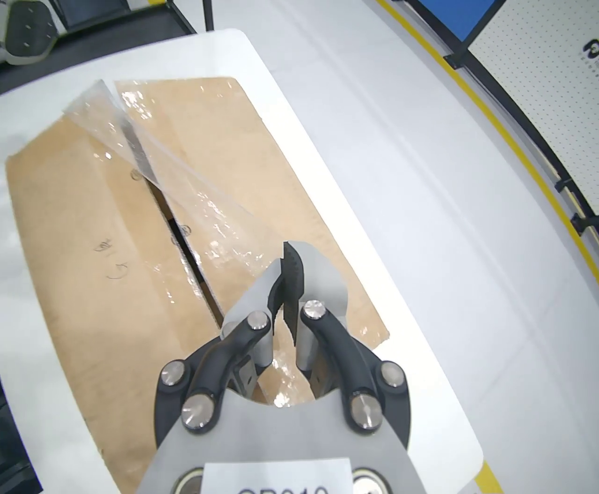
Q1. Find the distance between the spot at pixel x=331, y=139 and the camera. Round it.
A1. 1.17 metres

Q2. what depth is the spot at pixel x=447, y=392 at
Round it.
A2. 0.35 metres

Q3. At what distance from the camera does the spot at pixel x=534, y=323 appear? Round it.
A3. 1.05 metres

Q4. Which of the spot at pixel x=277, y=58 or the spot at pixel x=160, y=176 is the shorter distance from the camera?
A4. The spot at pixel x=160, y=176

Q5. In this picture, how far from the camera is the spot at pixel x=171, y=88? Round it.
A5. 0.21 metres

Q6. What is the depth value of the spot at pixel x=99, y=96? Round it.
A6. 0.20 metres

